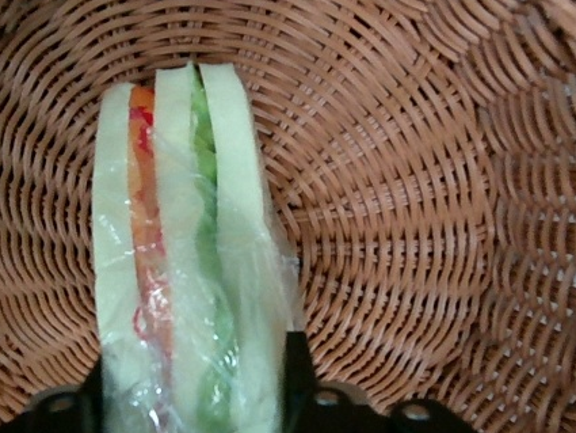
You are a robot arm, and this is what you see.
Prompt: The sandwich @ (189, 259) to the reddish-brown wicker basket @ (453, 192), how far? A rough figure will do.
Response: Taking depth into account, the sandwich @ (189, 259) and the reddish-brown wicker basket @ (453, 192) are 10 cm apart.

Prompt: Identify whichever of pixel (274, 160) and the sandwich @ (189, 259) lies farther from the camera.
Response: Ranking pixel (274, 160) and the sandwich @ (189, 259) by depth, the farther comes out as pixel (274, 160).

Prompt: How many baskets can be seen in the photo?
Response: Just one

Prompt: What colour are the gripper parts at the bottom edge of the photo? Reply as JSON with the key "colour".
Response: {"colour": "black"}

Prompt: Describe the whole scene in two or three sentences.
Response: A sandwich in clear plastic wrap, with pale bread and layers of orange-red and green filling, is seen against a brown woven wicker basket. Black gripper parts with visible metal fasteners reach in from the bottom edge, on either side of the sandwich.

